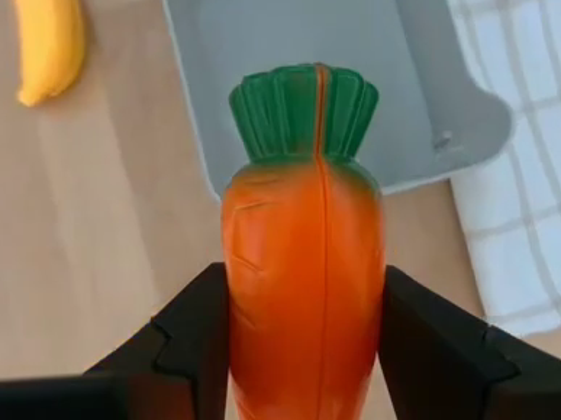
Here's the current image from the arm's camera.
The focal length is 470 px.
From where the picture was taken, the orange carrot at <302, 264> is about 8.7 cm away.
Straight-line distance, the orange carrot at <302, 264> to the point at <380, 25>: 24.0 cm.
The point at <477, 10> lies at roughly 27.1 cm from the camera.
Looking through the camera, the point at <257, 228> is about 9.0 cm away.
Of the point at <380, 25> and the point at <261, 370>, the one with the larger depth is the point at <380, 25>.
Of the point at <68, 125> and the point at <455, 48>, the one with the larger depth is the point at <68, 125>.
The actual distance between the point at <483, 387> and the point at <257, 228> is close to 4.6 cm.
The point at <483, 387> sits 6.1 cm from the camera.
